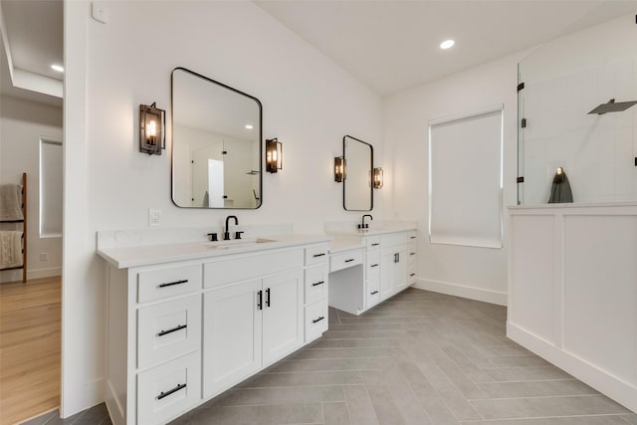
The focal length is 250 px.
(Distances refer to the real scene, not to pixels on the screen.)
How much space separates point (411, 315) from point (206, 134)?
2782 millimetres

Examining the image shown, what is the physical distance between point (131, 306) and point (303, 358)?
1.33 m

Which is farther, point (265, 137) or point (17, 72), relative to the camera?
point (17, 72)

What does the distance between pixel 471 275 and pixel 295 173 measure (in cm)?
274

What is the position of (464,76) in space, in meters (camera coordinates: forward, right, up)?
(3.49, 2.04, 1.90)

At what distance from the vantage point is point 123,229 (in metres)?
1.59

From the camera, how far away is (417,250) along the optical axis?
390 cm

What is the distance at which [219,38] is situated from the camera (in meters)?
2.11

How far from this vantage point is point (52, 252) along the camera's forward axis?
405 centimetres

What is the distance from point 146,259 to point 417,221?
142 inches

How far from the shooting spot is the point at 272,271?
1754mm

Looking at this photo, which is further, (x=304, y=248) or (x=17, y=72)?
(x=17, y=72)

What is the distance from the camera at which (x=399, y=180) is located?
411cm

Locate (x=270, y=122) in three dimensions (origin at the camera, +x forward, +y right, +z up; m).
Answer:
(2.52, -0.49, 0.90)

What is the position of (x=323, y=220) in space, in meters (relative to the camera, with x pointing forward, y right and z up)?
(3.14, 0.07, -0.10)

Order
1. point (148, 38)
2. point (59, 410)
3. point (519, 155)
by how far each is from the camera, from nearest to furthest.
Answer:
point (59, 410) → point (148, 38) → point (519, 155)

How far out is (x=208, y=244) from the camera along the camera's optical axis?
181 cm

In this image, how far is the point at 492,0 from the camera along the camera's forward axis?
91.5 inches

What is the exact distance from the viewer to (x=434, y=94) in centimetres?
375

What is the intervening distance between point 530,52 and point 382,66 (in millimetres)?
1733

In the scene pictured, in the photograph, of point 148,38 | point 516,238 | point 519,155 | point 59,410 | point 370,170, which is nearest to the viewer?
point 59,410

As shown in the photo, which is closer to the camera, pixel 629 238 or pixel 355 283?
pixel 629 238

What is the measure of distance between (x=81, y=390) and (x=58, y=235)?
4.07m
